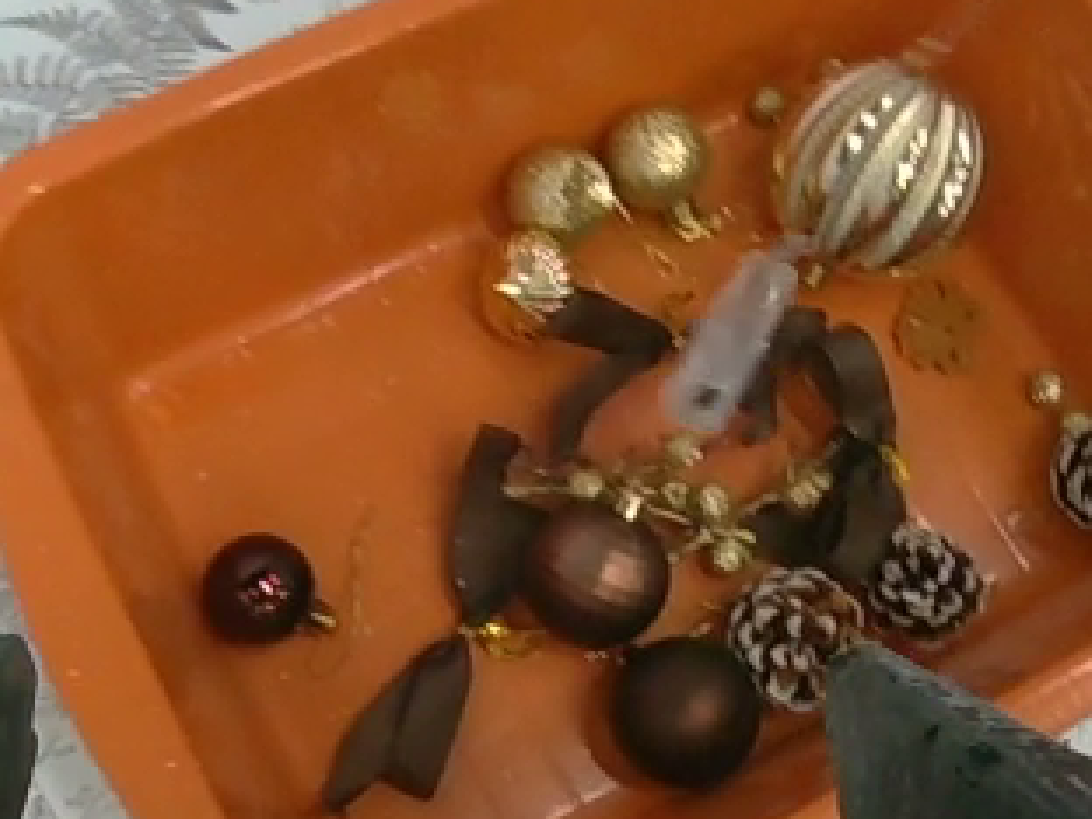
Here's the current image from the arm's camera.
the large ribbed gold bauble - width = 2.7 in
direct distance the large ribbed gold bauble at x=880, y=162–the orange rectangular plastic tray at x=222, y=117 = 8.5 in
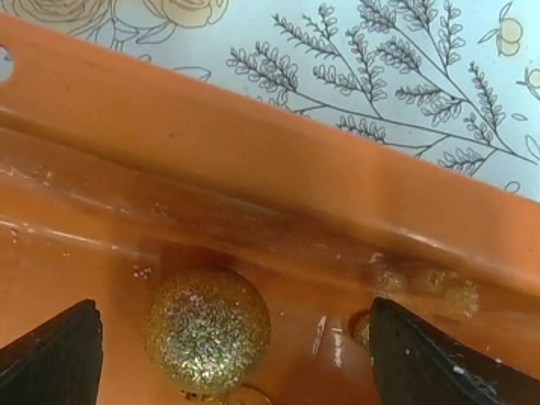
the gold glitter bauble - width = 1.4 in
